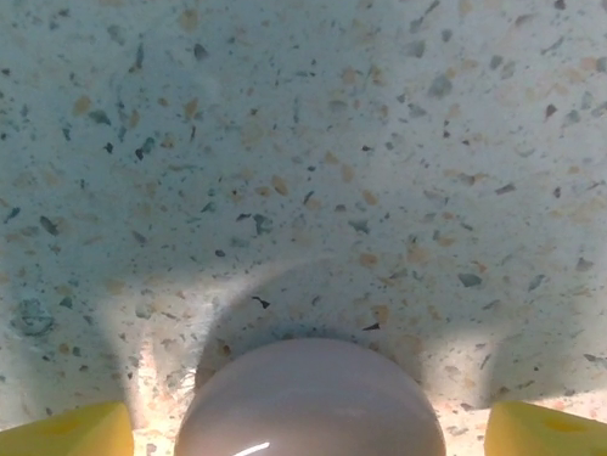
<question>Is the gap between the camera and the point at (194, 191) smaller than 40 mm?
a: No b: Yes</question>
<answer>a</answer>
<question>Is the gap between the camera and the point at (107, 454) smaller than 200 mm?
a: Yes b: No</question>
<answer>a</answer>
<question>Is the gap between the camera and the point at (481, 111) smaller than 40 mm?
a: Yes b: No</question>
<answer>b</answer>
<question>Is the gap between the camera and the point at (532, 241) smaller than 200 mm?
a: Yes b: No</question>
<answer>a</answer>
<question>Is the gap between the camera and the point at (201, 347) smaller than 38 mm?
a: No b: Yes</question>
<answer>a</answer>
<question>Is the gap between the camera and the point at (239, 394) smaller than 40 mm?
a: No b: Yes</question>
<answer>a</answer>
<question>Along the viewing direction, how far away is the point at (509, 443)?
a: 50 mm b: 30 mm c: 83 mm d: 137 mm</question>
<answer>c</answer>
